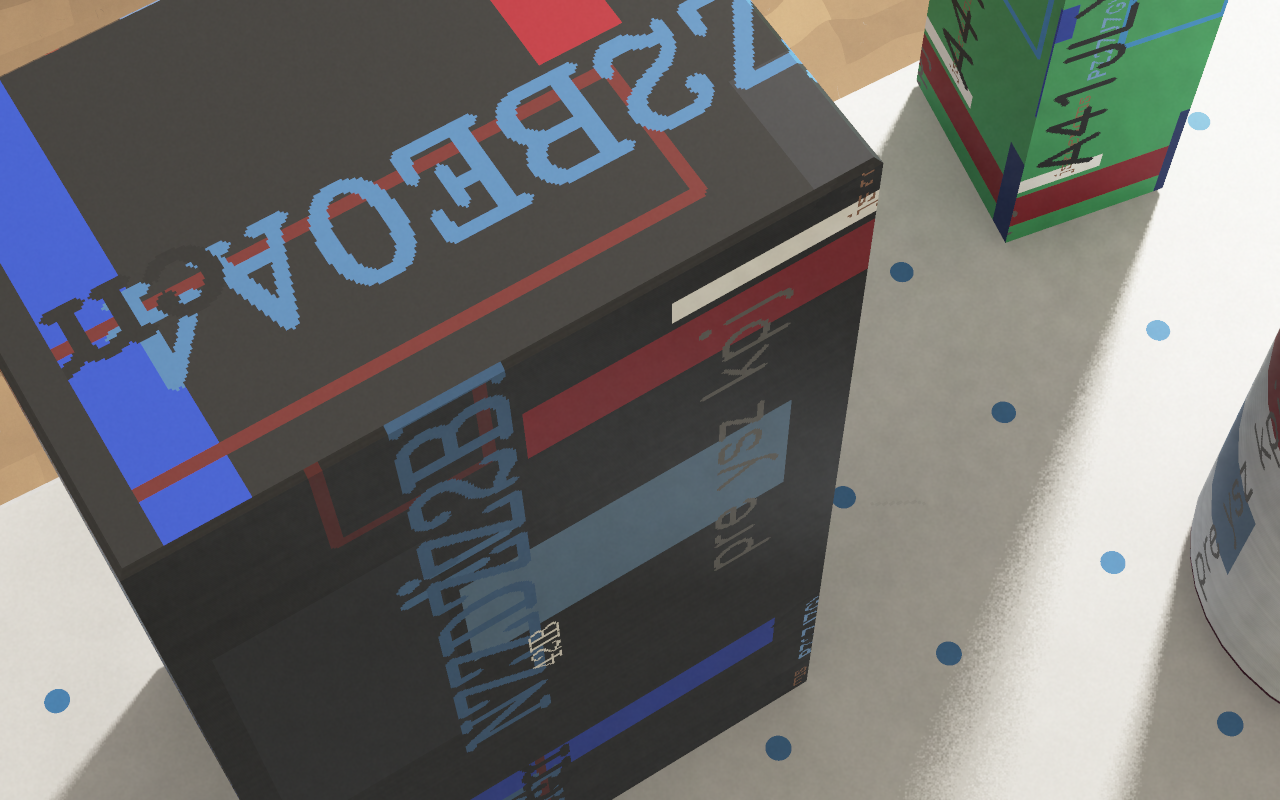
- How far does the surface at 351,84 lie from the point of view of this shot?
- 25.1 centimeters
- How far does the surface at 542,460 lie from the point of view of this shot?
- 25.8 centimeters
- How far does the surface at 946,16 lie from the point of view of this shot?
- 41.9 centimeters
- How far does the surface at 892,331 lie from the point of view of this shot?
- 42.2 centimeters
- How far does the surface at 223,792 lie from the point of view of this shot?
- 38.2 centimeters
